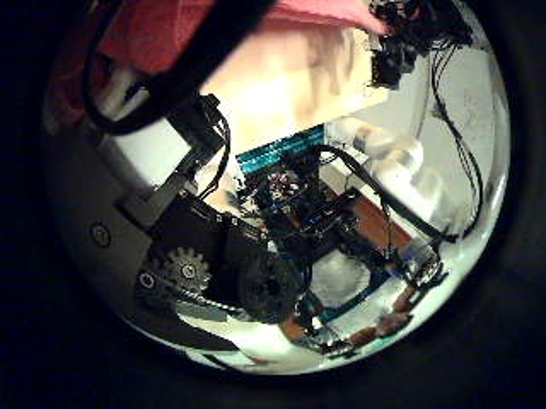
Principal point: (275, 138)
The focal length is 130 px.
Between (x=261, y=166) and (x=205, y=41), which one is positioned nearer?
(x=205, y=41)

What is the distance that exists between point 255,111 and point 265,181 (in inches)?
10.51

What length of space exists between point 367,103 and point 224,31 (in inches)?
21.44

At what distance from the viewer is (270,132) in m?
0.33

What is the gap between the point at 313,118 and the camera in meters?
0.36

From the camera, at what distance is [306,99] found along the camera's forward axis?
13.02 inches

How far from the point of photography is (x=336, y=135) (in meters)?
0.43

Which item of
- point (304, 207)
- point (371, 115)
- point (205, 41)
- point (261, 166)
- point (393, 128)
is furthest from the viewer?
point (371, 115)

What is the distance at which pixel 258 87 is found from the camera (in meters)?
0.27

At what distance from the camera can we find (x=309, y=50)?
0.911 feet

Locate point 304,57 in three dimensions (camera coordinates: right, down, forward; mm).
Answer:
(73, -199, 281)

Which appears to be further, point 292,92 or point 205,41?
point 292,92

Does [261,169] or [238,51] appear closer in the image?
[238,51]

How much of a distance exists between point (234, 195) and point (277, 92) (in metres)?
0.26

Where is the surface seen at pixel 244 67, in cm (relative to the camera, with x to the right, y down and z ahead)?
(-6.2, -14.6, 24.2)

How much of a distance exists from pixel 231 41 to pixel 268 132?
0.729ft

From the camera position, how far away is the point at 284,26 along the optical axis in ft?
0.76

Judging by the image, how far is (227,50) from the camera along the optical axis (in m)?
0.21

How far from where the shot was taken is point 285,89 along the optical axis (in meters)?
0.30

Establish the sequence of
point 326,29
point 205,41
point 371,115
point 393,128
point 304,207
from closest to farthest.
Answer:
point 205,41 < point 326,29 < point 304,207 < point 393,128 < point 371,115

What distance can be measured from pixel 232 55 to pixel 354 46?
1.240ft

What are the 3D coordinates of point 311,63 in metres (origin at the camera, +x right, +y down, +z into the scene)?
(0.093, -0.189, 0.295)
